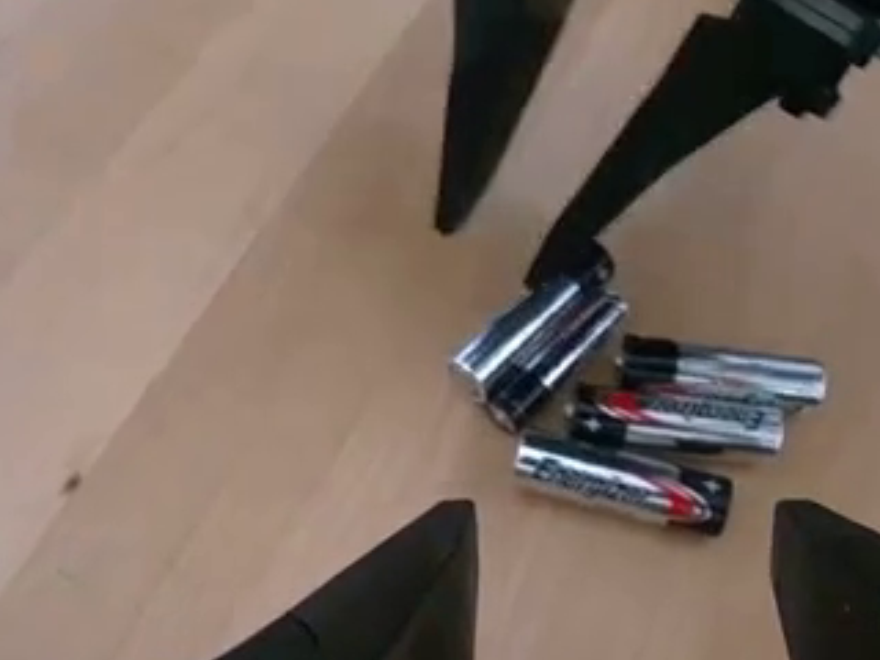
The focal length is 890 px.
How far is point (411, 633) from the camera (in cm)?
7.2
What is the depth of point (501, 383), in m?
0.211
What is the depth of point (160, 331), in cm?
21.7
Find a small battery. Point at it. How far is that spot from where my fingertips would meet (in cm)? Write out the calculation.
Where the fingertips would meet: pixel (632, 548), depth ~ 11.0 cm
Small battery: pixel (727, 372), depth ~ 21.7 cm
Forward = object depth - fingertip depth = 21.7 - 11.0 = 10.7 cm
Right of the fingertips ~ 3.3 cm
Down from the fingertips ~ -2.4 cm
Total distance = sqrt(forward**2 + right**2 + down**2) = sqrt(10.7**2 + 3.3**2 + (-2.4)**2) = 11.5 cm
